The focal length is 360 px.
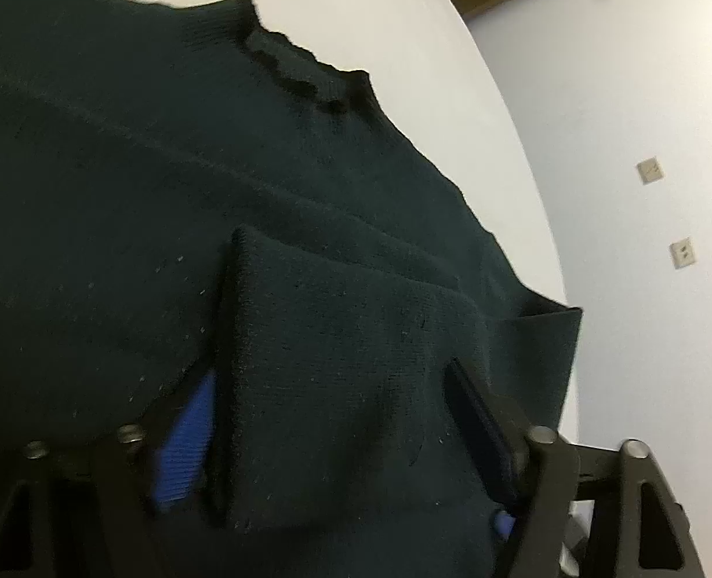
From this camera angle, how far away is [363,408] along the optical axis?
13.7 centimetres

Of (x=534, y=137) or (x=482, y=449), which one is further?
(x=534, y=137)

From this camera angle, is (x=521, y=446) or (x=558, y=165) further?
(x=558, y=165)

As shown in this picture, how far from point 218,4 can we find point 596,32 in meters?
1.832

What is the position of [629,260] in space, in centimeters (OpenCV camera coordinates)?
(101.1, -8.6, 103.2)

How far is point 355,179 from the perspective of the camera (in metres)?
0.185

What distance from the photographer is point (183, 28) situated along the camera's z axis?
4.64 inches

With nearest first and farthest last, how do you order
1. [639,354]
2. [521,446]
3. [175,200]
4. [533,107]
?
[521,446]
[175,200]
[639,354]
[533,107]

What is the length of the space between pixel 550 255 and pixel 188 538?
561mm

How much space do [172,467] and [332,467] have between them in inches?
2.78

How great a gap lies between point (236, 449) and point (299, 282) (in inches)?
2.47

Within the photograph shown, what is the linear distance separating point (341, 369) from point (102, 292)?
0.088m

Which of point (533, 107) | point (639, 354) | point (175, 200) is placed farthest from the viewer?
point (533, 107)

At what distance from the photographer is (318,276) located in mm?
136

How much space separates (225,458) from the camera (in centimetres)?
9.4

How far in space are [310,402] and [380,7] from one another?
1.355 feet

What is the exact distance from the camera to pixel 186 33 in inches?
4.71

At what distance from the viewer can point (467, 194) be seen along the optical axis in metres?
0.303

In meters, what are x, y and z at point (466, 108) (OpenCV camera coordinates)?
(0.143, -0.226, 0.397)

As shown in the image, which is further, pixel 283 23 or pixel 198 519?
pixel 283 23

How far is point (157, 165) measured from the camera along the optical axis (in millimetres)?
101

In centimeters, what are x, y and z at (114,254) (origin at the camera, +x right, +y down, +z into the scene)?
(-7.0, -0.9, 8.6)

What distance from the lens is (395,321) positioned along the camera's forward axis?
16.1cm
